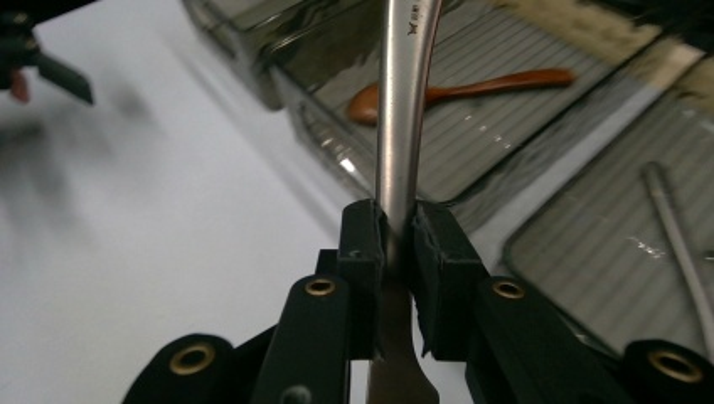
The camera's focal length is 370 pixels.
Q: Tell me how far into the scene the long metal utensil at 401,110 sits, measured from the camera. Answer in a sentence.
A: The camera is separated from the long metal utensil at 401,110 by 9.6 centimetres.
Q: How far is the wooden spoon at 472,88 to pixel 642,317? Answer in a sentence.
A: The segment joining the wooden spoon at 472,88 and pixel 642,317 has a length of 18.9 centimetres.
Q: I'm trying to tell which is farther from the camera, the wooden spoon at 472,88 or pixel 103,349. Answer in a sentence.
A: Of the wooden spoon at 472,88 and pixel 103,349, the one farther from the camera is the wooden spoon at 472,88.
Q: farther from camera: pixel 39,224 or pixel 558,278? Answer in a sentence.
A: Seen from the camera, of pixel 39,224 and pixel 558,278 the further one is pixel 39,224.
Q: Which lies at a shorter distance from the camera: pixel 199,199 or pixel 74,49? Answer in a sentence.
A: For pixel 199,199 versus pixel 74,49, closer to the camera is pixel 199,199.
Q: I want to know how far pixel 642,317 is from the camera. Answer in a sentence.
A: Pixel 642,317 has a depth from the camera of 19.9 centimetres.
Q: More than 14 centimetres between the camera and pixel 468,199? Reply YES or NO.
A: YES
